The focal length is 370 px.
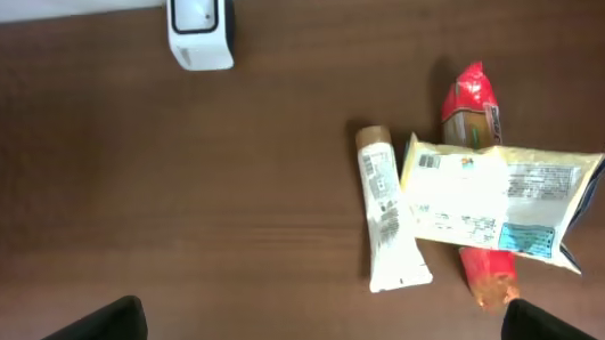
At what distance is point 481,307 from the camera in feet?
1.463

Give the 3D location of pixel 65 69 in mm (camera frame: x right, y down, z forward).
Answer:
(-416, -177, 674)

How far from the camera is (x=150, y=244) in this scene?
547 mm

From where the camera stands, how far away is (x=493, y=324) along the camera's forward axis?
439mm

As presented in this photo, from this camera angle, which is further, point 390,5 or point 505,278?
point 390,5

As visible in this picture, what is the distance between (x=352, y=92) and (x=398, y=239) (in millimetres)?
241

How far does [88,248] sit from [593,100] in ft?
2.512

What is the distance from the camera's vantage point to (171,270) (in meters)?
0.530

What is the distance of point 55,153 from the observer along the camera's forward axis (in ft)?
2.045

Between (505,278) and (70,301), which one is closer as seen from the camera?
(505,278)

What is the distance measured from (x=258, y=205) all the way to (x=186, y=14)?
0.308 m

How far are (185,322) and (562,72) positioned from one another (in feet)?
2.116

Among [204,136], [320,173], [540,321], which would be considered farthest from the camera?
[204,136]

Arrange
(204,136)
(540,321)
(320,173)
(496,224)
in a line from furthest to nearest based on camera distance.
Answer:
(204,136) → (320,173) → (496,224) → (540,321)

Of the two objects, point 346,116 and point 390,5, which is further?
point 390,5

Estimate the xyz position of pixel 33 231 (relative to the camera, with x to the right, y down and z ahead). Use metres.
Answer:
(-0.414, 0.095, 0.586)

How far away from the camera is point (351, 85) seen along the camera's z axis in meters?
0.572

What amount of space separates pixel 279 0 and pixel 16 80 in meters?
0.488

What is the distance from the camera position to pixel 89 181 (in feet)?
1.958

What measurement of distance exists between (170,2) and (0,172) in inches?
15.58

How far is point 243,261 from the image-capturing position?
0.516 m

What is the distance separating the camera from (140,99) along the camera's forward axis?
0.628 metres

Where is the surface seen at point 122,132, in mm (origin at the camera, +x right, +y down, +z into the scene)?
(-290, -59, 614)
